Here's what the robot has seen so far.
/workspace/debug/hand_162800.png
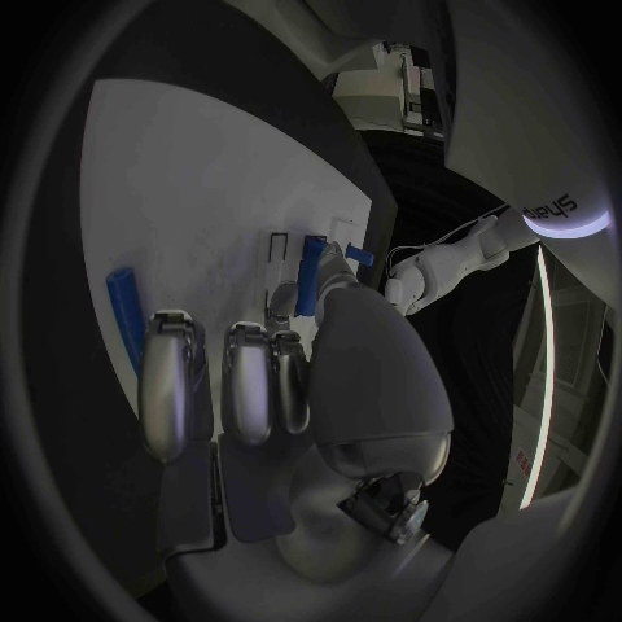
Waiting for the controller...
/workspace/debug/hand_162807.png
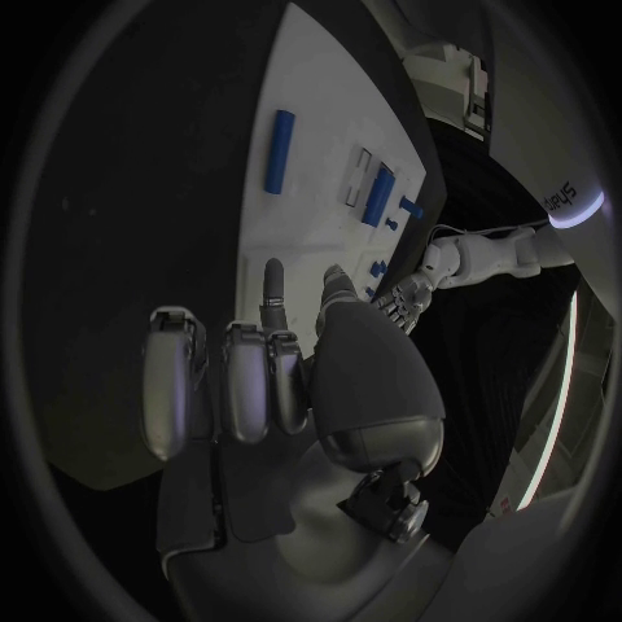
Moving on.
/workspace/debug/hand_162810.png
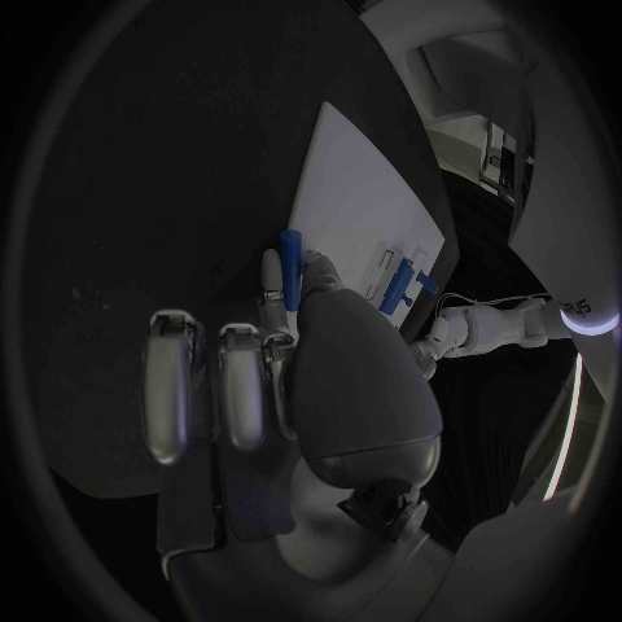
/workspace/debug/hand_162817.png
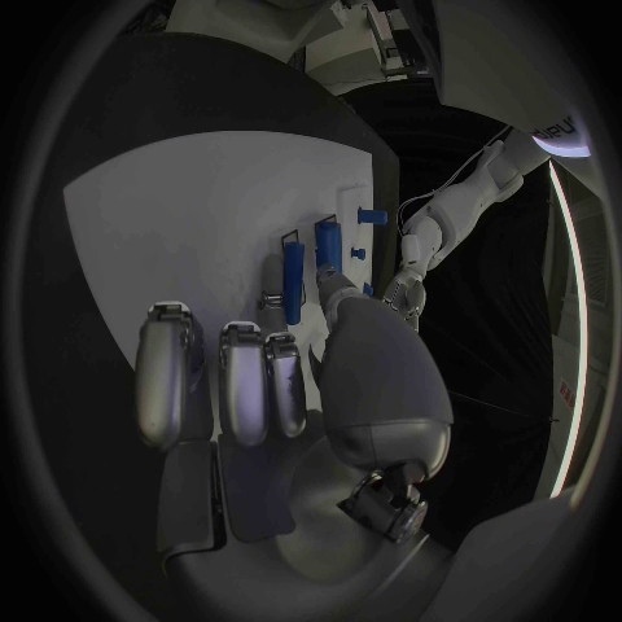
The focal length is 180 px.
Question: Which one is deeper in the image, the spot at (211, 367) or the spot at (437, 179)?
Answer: the spot at (437, 179)

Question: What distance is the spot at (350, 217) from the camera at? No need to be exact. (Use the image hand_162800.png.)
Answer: about 25 cm

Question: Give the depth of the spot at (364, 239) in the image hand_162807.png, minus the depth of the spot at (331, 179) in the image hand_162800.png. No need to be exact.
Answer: 8 cm

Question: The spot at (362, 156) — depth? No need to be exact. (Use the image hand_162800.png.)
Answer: about 23 cm

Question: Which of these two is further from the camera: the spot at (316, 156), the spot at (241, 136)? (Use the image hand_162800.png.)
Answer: the spot at (316, 156)

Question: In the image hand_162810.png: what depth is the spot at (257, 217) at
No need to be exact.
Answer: about 10 cm

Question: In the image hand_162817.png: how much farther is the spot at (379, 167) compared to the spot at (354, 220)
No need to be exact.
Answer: about 7 cm

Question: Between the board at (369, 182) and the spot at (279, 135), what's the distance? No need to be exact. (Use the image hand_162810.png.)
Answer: about 9 cm

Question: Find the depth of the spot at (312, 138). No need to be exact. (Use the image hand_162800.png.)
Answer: about 14 cm

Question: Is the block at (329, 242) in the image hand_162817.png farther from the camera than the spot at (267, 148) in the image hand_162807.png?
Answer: yes

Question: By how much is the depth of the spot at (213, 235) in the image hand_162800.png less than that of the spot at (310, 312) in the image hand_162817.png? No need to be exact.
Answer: 10 cm

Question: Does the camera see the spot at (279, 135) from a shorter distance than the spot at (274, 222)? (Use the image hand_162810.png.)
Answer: yes

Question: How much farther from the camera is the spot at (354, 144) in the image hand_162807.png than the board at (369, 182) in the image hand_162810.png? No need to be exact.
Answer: 2 cm

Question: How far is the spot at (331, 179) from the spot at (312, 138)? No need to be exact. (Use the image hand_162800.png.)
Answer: about 5 cm

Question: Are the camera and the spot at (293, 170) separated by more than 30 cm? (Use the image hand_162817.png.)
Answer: no

